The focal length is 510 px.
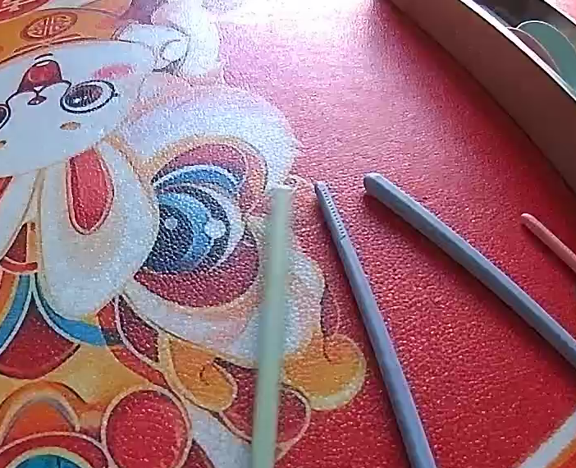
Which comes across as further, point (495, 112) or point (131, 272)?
point (495, 112)

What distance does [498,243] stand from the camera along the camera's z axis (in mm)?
187

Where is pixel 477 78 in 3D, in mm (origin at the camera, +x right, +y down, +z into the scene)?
(107, -94, 268)

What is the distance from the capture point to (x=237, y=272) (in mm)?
166

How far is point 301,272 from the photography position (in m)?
0.17

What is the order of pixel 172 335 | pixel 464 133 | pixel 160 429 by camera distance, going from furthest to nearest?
pixel 464 133 > pixel 172 335 > pixel 160 429

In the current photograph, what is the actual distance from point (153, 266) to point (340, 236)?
64 millimetres

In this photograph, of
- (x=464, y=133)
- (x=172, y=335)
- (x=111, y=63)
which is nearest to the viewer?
(x=172, y=335)

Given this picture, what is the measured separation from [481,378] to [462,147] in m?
0.12

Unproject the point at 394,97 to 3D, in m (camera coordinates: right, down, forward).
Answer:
(0.053, -0.070, 0.245)

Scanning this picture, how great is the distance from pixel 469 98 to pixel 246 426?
8.20 inches

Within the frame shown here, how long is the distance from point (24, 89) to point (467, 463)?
264mm

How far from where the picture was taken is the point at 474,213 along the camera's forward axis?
7.73 inches

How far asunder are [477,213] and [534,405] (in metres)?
0.08

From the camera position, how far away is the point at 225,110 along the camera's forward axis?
225mm

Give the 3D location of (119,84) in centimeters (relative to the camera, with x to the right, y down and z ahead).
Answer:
(-8.2, -7.8, 23.8)

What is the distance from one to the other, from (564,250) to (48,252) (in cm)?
19.7

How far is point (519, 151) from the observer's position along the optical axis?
229mm

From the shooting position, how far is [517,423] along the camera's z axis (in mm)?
138

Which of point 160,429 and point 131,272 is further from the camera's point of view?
point 131,272

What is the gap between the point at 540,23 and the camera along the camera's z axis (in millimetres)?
271

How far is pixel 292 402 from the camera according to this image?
0.452 feet

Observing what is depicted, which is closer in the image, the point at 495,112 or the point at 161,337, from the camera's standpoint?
the point at 161,337
